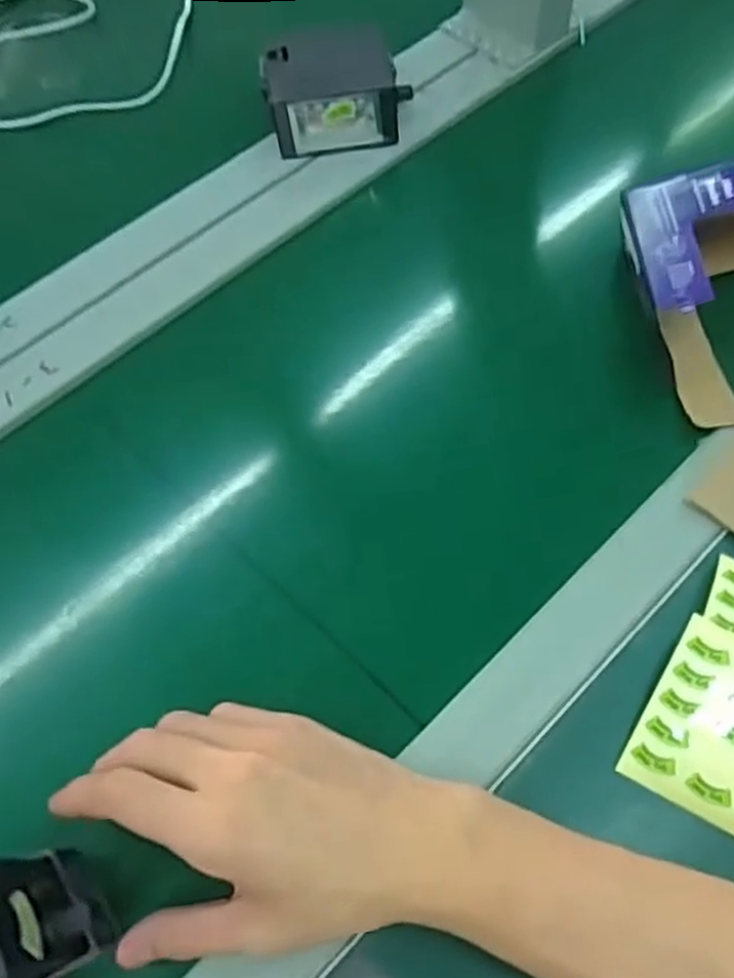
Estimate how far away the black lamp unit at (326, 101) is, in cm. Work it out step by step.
Opposite edges: (262, 93), (412, 93)
Physical size ≈ 10.6 cm
Size in the image = 412 − 262 = 150 px
Focal length ≈ 780 px
Depth = focal length × physical size / size in the image = 780 × 10.6 / 150 = 55.1 cm
